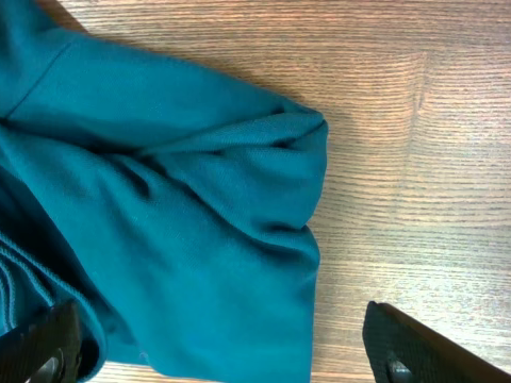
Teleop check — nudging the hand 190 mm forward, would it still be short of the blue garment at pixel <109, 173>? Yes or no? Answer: no
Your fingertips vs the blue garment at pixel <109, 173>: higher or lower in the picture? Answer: lower
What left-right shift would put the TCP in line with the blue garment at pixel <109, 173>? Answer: left 6.5 cm
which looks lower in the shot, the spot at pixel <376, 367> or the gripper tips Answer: the spot at pixel <376, 367>
